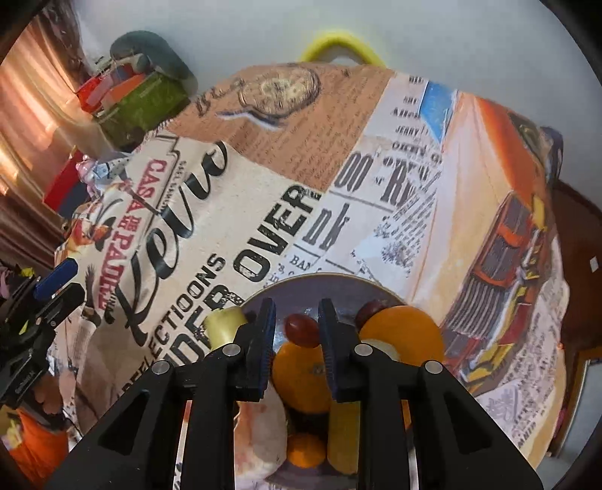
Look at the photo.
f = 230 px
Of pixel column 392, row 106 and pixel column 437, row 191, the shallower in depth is pixel column 437, row 191.
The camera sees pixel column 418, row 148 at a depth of 0.23 m.
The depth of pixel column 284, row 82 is 0.31 m.
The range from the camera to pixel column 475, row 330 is 0.16 m.
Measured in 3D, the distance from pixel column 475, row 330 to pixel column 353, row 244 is 0.15 m.
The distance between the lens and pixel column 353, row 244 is 0.22 m.
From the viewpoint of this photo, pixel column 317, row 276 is 0.20 m away.
